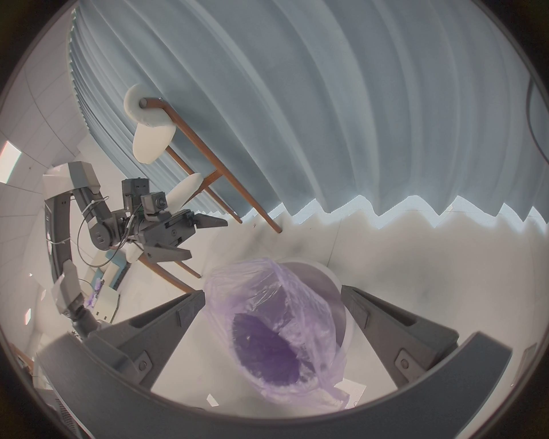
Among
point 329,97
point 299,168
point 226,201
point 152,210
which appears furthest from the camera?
point 226,201

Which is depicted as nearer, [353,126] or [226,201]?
[353,126]

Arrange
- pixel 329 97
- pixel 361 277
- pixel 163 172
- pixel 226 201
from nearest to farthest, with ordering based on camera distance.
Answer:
pixel 329 97 < pixel 361 277 < pixel 226 201 < pixel 163 172

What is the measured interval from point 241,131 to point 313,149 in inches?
9.40

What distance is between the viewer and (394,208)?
44.5 cm

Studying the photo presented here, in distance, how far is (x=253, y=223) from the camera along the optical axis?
87.5cm

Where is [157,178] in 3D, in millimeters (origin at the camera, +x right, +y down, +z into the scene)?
(-1190, -422, 1253)

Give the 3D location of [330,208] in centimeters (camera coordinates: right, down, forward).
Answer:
(22.1, -4.5, 55.6)

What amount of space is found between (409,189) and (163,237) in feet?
2.305

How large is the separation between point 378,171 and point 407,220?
222mm

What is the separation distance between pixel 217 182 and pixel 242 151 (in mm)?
262

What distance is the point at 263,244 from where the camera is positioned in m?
0.718

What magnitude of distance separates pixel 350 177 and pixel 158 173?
1530mm

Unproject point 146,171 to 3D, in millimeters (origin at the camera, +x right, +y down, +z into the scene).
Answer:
(-1411, -536, 1278)

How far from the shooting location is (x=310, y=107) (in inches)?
12.95

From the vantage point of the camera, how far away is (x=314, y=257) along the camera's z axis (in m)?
0.530

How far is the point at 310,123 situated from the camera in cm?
35.7

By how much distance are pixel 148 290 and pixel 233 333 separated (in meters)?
1.399

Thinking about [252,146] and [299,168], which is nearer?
[252,146]

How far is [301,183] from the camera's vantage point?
610 millimetres

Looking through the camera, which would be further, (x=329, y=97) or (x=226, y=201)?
(x=226, y=201)

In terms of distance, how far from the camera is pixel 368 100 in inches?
8.59

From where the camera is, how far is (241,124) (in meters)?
0.423
